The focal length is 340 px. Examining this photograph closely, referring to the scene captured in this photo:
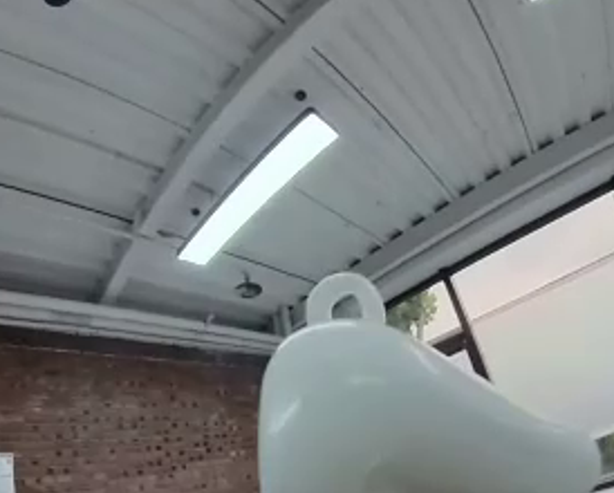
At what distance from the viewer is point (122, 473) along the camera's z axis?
196.6 cm

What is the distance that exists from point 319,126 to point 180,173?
755 millimetres

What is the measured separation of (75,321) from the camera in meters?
2.23

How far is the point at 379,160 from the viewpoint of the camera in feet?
7.44

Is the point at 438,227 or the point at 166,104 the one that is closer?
the point at 166,104

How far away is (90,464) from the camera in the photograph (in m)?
1.88

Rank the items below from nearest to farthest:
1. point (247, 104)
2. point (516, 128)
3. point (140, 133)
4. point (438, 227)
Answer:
1. point (247, 104)
2. point (140, 133)
3. point (516, 128)
4. point (438, 227)

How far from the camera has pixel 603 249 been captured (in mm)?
2043

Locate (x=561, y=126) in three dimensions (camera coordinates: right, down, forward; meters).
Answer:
(1.794, -1.015, 2.121)

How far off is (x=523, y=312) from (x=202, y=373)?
113.63 inches

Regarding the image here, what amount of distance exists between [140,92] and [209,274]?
160.3 cm

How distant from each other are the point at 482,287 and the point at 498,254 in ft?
1.09

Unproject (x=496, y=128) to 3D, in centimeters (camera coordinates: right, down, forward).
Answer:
(123.9, -87.4, 213.2)

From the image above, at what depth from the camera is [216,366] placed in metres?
3.10

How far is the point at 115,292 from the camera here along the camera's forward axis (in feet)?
8.00

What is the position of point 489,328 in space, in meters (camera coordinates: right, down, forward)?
(1.516, 0.623, 2.471)

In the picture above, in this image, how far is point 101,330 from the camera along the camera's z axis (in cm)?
244.8

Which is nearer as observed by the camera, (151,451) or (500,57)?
(500,57)

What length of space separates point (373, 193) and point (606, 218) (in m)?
1.88

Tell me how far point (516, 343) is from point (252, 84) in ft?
8.20

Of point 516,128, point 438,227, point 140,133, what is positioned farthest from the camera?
point 438,227

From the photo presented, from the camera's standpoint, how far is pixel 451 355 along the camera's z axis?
102.55 inches
